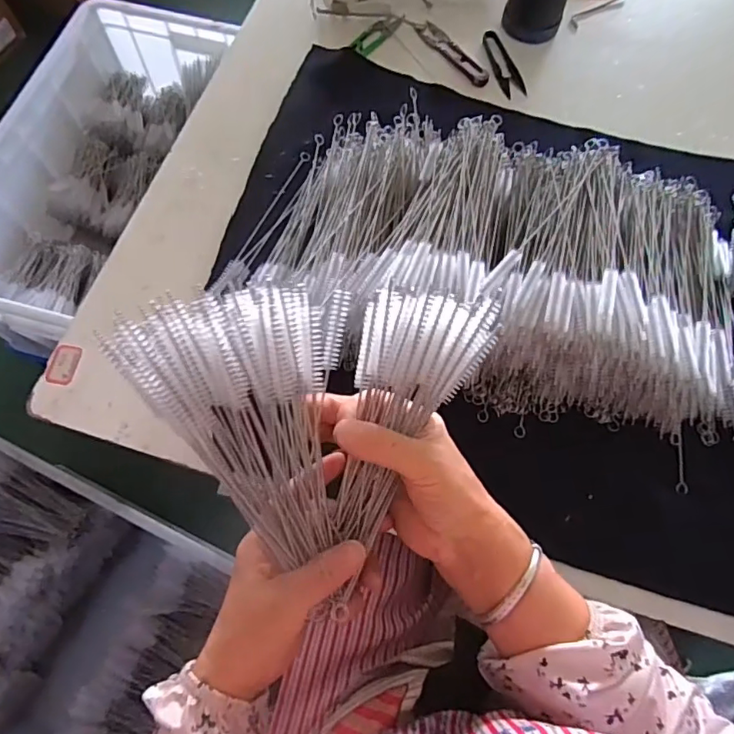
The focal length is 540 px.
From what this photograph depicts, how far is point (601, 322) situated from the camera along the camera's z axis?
382 millimetres

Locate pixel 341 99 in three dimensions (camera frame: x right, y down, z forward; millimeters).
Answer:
(-30, -306, 619)

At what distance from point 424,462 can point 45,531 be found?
2.781ft

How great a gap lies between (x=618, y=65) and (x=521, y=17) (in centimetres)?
12.9

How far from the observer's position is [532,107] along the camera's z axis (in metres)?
0.61

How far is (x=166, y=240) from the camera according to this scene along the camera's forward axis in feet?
1.77

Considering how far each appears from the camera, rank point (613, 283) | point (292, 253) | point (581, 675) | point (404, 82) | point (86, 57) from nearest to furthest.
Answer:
point (581, 675) < point (613, 283) < point (292, 253) < point (404, 82) < point (86, 57)

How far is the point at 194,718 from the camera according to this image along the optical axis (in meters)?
0.30

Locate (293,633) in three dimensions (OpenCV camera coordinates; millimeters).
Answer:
(-43, 155, 315)

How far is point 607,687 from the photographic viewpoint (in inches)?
11.87

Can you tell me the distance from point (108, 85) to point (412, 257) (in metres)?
0.90

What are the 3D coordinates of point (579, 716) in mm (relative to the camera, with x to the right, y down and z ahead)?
(118, 194, 300)

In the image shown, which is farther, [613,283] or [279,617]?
[613,283]

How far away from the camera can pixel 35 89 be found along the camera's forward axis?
2.889ft

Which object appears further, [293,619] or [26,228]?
[26,228]

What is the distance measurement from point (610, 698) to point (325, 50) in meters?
0.67

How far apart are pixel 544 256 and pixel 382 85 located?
33.3cm

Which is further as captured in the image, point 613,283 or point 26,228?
point 26,228

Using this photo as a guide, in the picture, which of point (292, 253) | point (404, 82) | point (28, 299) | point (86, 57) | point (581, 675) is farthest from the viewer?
point (86, 57)

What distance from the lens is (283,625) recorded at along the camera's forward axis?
12.33 inches

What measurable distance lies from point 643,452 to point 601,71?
45.4cm

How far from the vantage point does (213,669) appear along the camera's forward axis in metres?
0.31

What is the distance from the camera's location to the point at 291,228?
0.53 meters
